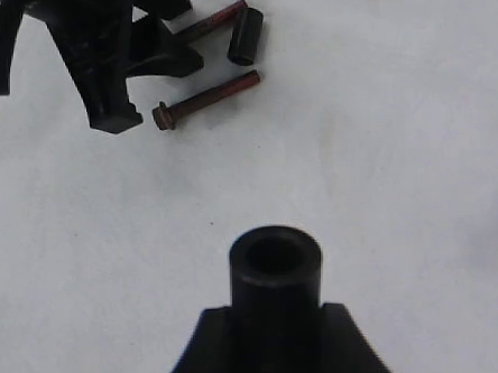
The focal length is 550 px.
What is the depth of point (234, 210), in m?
0.354
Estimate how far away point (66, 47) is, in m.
0.265
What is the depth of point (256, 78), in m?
0.357
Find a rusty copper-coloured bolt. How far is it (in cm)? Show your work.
Pixel: (166, 117)
Edges: (155, 120), (252, 87)
Size in pixels = sqrt((252 - 155)**2 + (120 - 87)**2) = 102 px
Real size ~ 6.7 cm
Distance = focal length * real size / size in pixels = 550 * 6.7 / 102 = 36.1 cm
